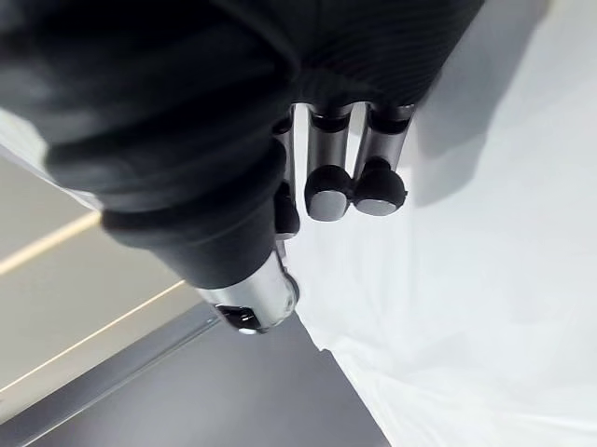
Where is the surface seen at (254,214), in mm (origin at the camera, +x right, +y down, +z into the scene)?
(-9, -5, 68)

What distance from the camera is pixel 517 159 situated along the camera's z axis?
0.104 metres

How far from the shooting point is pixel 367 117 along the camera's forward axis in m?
0.116

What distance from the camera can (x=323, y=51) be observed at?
6.4 cm

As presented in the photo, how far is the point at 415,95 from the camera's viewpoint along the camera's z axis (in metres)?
0.095

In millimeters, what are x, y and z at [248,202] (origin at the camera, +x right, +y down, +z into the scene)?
(-10, -7, 64)

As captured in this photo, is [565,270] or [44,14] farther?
[565,270]

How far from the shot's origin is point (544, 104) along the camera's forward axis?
0.089 meters

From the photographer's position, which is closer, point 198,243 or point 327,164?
point 198,243

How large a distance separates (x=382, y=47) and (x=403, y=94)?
0.025m

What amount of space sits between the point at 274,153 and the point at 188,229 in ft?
0.087

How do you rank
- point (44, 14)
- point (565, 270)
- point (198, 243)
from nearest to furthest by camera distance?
point (44, 14)
point (198, 243)
point (565, 270)

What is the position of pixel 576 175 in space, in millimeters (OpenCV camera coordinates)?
(94, -20, 91)

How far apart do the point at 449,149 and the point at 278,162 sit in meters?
0.095

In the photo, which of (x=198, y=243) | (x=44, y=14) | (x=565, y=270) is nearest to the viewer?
(x=44, y=14)

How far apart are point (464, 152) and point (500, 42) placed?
41 mm

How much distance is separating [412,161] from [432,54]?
0.243 feet

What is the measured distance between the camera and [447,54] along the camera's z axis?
83 millimetres

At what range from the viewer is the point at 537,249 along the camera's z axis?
115mm

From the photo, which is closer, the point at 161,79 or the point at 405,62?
the point at 161,79

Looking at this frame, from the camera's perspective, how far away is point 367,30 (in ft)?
0.209

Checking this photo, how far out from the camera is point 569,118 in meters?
0.085

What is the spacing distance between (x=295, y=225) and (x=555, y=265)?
108mm
